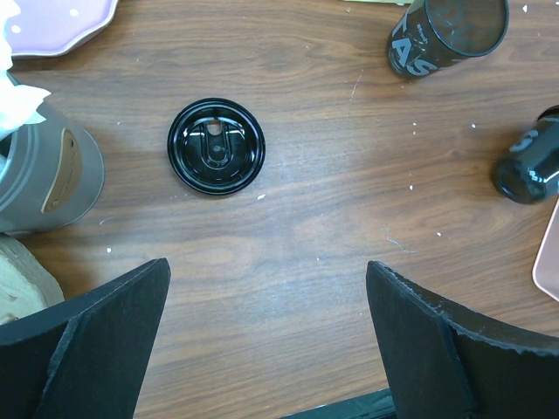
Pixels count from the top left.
**Question:** For the cup at (x=470, y=32) and the pink dotted plate at (x=49, y=28), whose distance to the camera is larger?
**Answer:** The cup.

**Question:** In the real world, how wide is the black lid at (x=216, y=147)?
**Answer:** Around 3.5 in.

**Question:** Along the viewing direction, how far away is the black lid at (x=216, y=147)?
**Answer:** Around 12.9 in.

